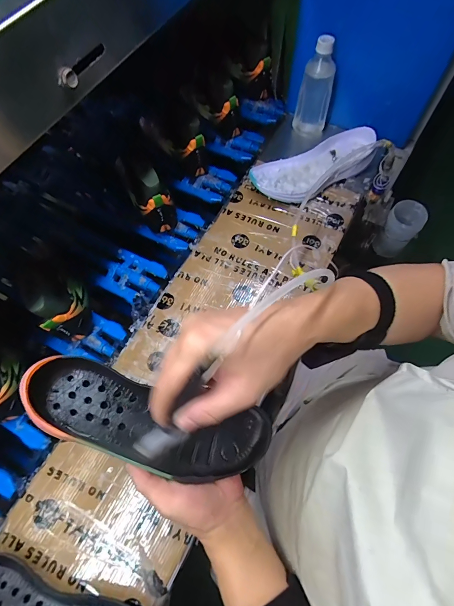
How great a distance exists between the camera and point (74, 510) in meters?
0.439

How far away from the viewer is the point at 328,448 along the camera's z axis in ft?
0.985

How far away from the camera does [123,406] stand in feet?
1.139

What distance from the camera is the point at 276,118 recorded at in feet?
2.827

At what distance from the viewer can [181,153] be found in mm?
706

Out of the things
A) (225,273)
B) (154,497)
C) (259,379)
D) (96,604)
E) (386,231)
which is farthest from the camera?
(386,231)

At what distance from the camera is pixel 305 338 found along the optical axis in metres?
0.261

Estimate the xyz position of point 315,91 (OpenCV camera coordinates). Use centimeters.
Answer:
(18.1, -43.5, 66.3)

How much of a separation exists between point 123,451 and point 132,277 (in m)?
0.378

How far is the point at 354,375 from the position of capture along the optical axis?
0.537 m

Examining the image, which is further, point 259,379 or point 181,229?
point 181,229

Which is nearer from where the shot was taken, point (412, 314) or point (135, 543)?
point (412, 314)

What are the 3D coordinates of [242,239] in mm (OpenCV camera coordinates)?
(30, -121, 620)

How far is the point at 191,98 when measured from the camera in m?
0.833

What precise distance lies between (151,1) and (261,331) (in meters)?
0.389

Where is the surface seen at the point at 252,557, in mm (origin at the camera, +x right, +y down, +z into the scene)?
(26, 257, 326)

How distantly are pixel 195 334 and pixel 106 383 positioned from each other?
164 millimetres

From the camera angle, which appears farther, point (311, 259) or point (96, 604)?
point (311, 259)

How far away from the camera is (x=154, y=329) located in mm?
546

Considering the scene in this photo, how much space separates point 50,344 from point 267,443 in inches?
17.53

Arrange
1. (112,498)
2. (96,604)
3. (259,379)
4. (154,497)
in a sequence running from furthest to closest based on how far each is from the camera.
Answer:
(112,498) > (96,604) > (154,497) > (259,379)

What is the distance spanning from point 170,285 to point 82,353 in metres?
0.197

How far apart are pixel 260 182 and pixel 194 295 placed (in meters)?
0.264
